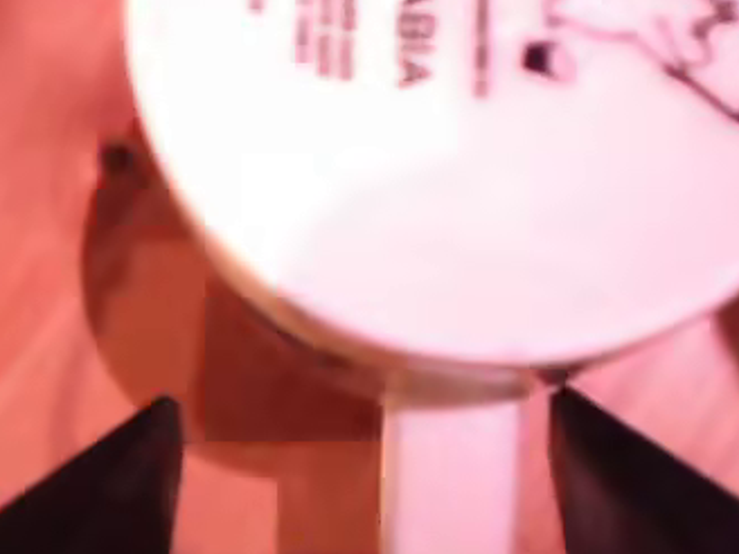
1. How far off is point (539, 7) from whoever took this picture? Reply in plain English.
From where the picture was taken, point (539, 7) is about 8.9 cm away.
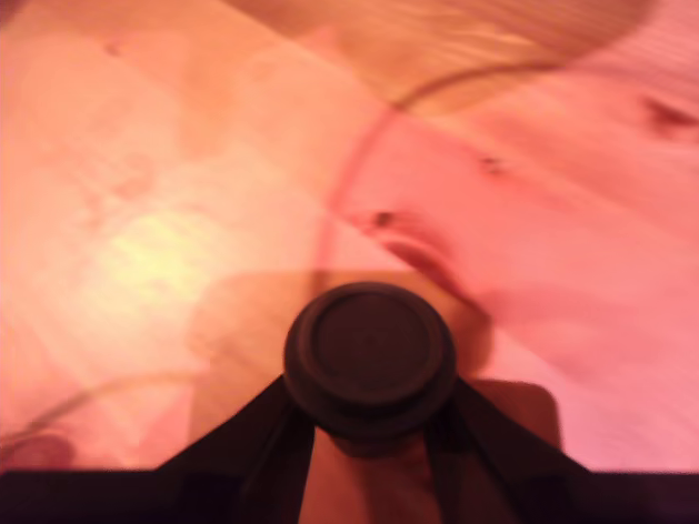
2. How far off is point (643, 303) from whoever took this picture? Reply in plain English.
From where the picture was taken, point (643, 303) is about 13.8 cm away.
